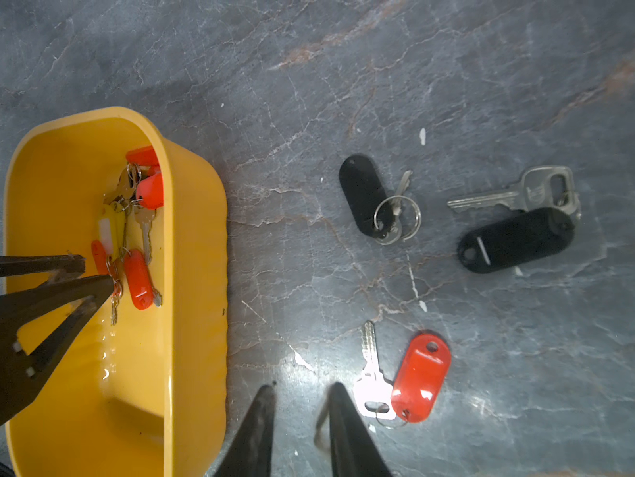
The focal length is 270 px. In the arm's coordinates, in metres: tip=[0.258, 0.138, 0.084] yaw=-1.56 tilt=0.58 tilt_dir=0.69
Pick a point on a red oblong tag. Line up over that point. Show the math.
Red oblong tag: pixel (424, 368)
Going straight down, the gripper lands at: (351, 321)
Gap right in the image: about 0.043 m
Gap up in the image: about -0.018 m
Image right, in the arm's axes = (cos(yaw), sin(yaw)) = (cos(-1.56), sin(-1.56)) = (0.011, -1.000)
Image up, in the arm's axes = (-sin(yaw), cos(yaw)) = (1.000, 0.011)
Move = gap right * image right + gap up * image up = 0.043 * (0.011, -1.000) + (-0.018) * (1.000, 0.011) = (-0.018, -0.043) m
Goal = tip + move = (0.258, 0.138) + (-0.018, -0.043) = (0.240, 0.095) m
Distance to move = sqrt((-0.018)^2 + (-0.043)^2) = 0.047 m
Lined up to begin with (within 0.02 m)? 0.047 >= 0.02, so no
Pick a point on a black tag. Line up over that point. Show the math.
Black tag: pixel (358, 177)
Going straight down, the gripper lands at: (351, 321)
Gap right in the image: about 0.004 m
Gap up in the image: about 0.083 m
Image right, in the arm's axes = (cos(yaw), sin(yaw)) = (cos(-1.56), sin(-1.56)) = (0.011, -1.000)
Image up, in the arm's axes = (-sin(yaw), cos(yaw)) = (1.000, 0.011)
Move = gap right * image right + gap up * image up = 0.004 * (0.011, -1.000) + 0.083 * (1.000, 0.011) = (0.083, -0.003) m
Goal = tip + move = (0.258, 0.138) + (0.083, -0.003) = (0.341, 0.135) m
Distance to move = sqrt(0.083^2 + (-0.003)^2) = 0.083 m
Lined up to begin with (within 0.02 m)? 0.083 >= 0.02, so no
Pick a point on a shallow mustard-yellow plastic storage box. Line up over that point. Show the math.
Shallow mustard-yellow plastic storage box: pixel (125, 413)
Going straight down, the gripper lands at: (351, 321)
Gap right in the image: about -0.202 m
Gap up in the image: about -0.102 m
Image right, in the arm's axes = (cos(yaw), sin(yaw)) = (cos(-1.56), sin(-1.56)) = (0.011, -1.000)
Image up, in the arm's axes = (-sin(yaw), cos(yaw)) = (1.000, 0.011)
Move = gap right * image right + gap up * image up = -0.202 * (0.011, -1.000) + (-0.102) * (1.000, 0.011) = (-0.104, 0.201) m
Goal = tip + move = (0.258, 0.138) + (-0.104, 0.201) = (0.154, 0.339) m
Distance to move = sqrt((-0.104)^2 + 0.201^2) = 0.226 m
Lined up to begin with (within 0.02 m)? 0.226 >= 0.02, so no
